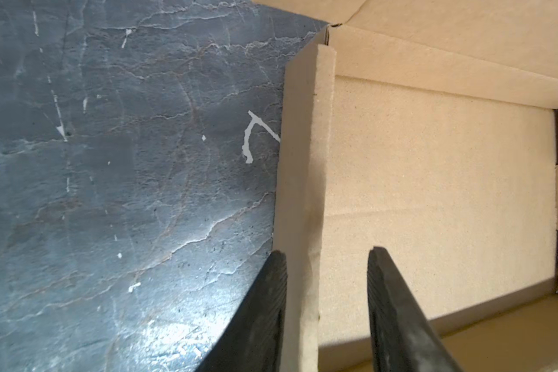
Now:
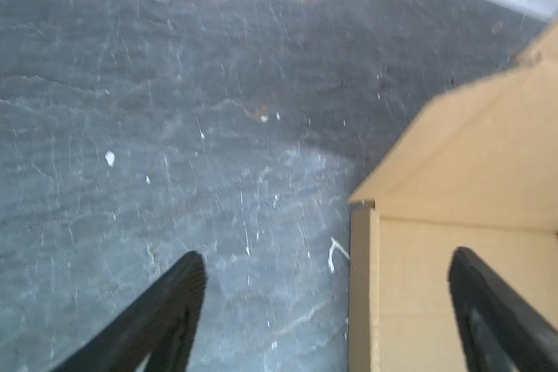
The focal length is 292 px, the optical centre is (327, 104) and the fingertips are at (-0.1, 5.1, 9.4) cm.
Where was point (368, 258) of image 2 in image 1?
[309, 135]
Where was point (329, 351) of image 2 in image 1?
[242, 279]
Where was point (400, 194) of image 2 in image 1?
[369, 24]
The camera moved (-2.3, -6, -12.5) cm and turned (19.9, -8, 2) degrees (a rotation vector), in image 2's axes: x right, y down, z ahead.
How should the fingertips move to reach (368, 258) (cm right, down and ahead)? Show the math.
Same point in image 1: (309, 135)
Lens distortion: small
Corrected for the turn = (309, 135) rotated by (-19.9, 8, -2) degrees = (354, 246)
Parallax in x = 354 - 368 = -14 px
Pixels from centre = 354 - 327 = 27 px
Depth = (focal length · move right - pixels from centre · move ahead) / parallax = (292 · (-2.3) - 27 · (-12.5)) / (-14) = (-671.6 - (-337.5)) / (-14) = -334.1 / (-14) = 23.9 cm
Right of the camera ≈ 3.3 cm
Down from the camera ≈ 11.8 cm
From the fingertips = (right, down, depth) - fingertips = (3.3, 11.8, 23.9) - (-0.1, 5.1, 9.4) = (3.4, 6.7, 14.5) cm
Between the fingers? no
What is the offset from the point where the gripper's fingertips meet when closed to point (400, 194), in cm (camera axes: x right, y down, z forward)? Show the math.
Same point in image 1: (369, 24)
Lens distortion: small, but non-square pixels can throw off triangulation
Depth ≈ 24.1 cm
Right of the camera ≈ 6.1 cm
Down from the camera ≈ 7.0 cm
From the fingertips = (right, down, depth) - fingertips = (6.1, 7.0, 24.1) - (-0.1, 5.1, 9.4) = (6.2, 1.9, 14.7) cm
Between the fingers? no
